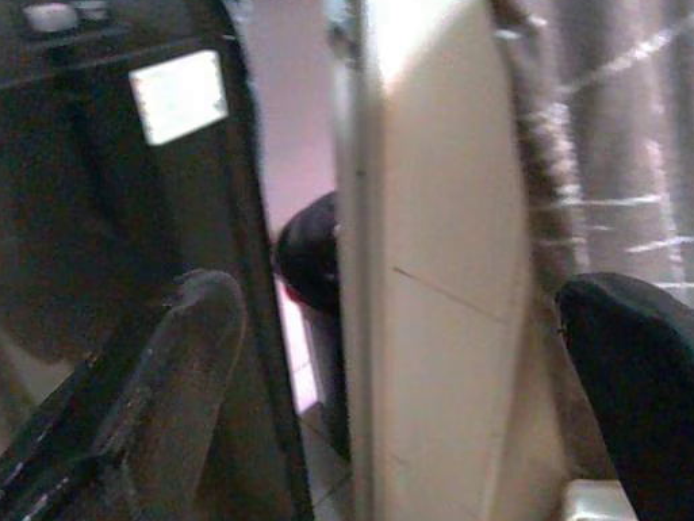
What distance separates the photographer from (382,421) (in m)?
0.726

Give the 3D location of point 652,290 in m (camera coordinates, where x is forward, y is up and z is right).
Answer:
(0.083, -0.005, 0.047)

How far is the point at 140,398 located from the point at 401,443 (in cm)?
68.9

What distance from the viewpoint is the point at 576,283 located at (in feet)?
0.321

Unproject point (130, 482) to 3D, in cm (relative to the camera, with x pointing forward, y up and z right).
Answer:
(6.4, -2.5, -2.5)

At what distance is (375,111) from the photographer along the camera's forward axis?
47.1 cm

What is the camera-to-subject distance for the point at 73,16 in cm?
31.2

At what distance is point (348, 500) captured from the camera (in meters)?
0.916

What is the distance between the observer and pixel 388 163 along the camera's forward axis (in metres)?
0.493

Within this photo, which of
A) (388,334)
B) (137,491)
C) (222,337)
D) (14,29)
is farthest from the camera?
(388,334)

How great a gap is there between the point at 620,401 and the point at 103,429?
72 mm

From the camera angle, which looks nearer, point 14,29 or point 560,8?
point 560,8

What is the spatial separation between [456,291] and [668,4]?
33.2 cm

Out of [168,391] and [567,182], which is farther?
[567,182]

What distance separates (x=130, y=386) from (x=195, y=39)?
1.150 feet

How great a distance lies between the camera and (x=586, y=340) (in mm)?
94

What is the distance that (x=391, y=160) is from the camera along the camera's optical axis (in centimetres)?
48.8
